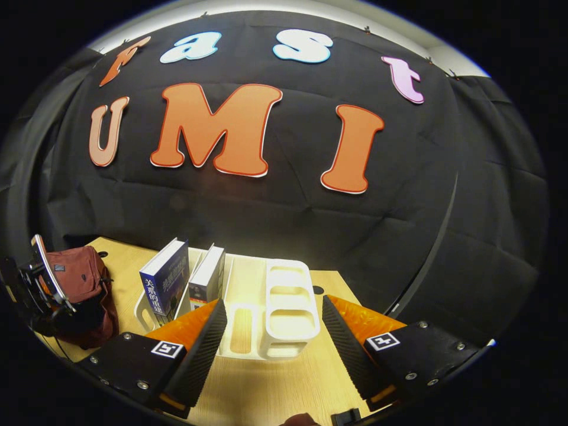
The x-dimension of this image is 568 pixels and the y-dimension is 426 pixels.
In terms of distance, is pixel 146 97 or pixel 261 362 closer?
pixel 261 362

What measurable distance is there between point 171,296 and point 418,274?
98.7cm

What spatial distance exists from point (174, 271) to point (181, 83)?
566mm

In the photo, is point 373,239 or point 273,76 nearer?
point 273,76

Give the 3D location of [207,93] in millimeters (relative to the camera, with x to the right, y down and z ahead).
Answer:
(-198, -374, 395)

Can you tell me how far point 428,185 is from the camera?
1.845ft

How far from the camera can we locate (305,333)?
264 mm

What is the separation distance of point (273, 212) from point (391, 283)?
67.5cm

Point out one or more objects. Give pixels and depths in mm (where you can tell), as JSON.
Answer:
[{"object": "bookshelf", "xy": [288, 307], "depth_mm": 311}, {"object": "desk", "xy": [264, 390]}]

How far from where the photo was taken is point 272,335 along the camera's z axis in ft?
0.808

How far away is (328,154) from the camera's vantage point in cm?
49.5

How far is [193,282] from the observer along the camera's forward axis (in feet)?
0.799

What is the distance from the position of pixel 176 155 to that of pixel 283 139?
0.988 feet

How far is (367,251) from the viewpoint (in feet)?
2.154

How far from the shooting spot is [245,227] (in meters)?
0.585

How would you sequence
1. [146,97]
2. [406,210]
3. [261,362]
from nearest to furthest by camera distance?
1. [261,362]
2. [146,97]
3. [406,210]

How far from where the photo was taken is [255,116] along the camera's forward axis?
1.423 ft

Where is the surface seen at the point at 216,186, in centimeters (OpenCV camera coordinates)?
(-18.7, -8.7, 50.9)
